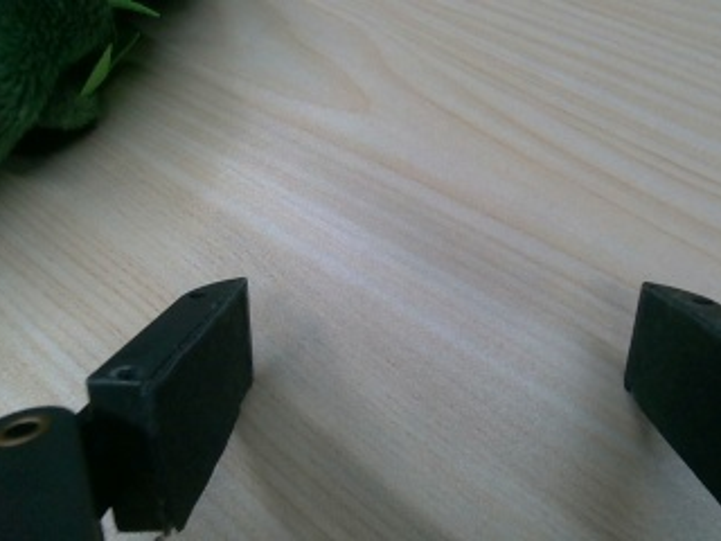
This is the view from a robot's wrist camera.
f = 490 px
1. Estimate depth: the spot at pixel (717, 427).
About 0.065 meters.
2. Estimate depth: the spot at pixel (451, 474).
About 0.094 meters.
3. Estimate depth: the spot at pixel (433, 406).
About 0.100 meters.
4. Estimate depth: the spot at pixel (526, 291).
About 0.111 meters.
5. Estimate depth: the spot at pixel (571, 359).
About 0.103 meters.
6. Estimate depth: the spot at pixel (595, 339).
About 0.105 meters.
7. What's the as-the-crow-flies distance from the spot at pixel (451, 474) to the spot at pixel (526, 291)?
Estimated: 0.044 meters.
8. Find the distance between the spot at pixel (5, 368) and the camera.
About 0.110 meters.
